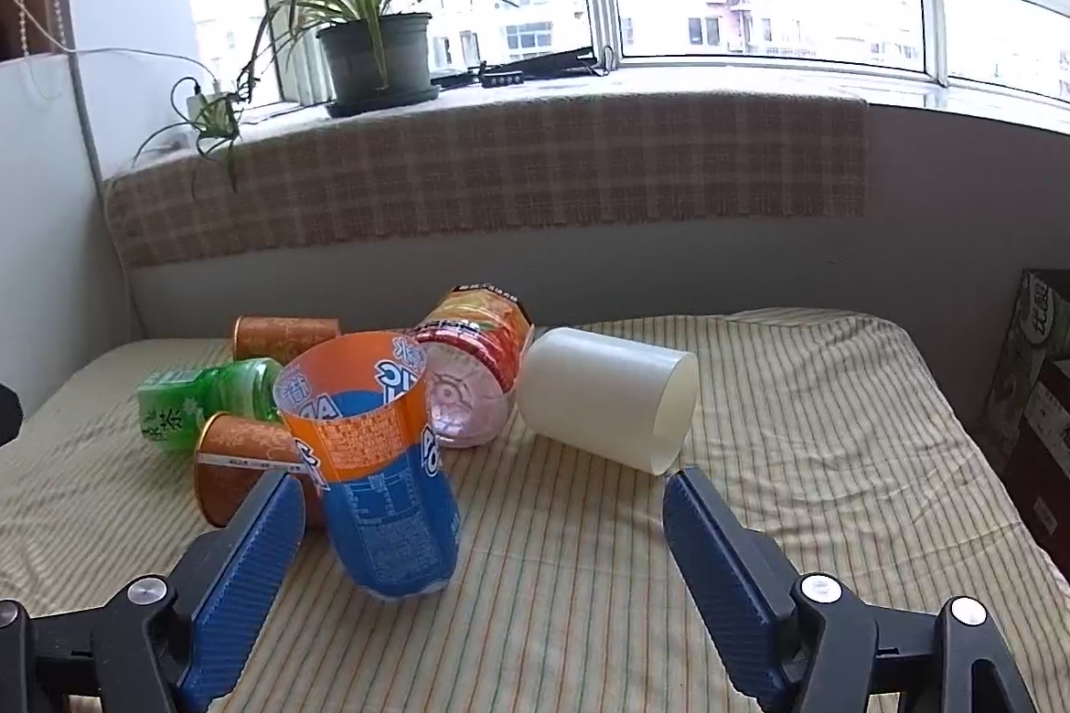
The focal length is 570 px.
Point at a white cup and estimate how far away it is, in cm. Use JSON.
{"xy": [619, 400], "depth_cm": 29.9}
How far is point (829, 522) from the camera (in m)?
0.25
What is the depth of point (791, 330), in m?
0.42
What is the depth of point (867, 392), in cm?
33.8
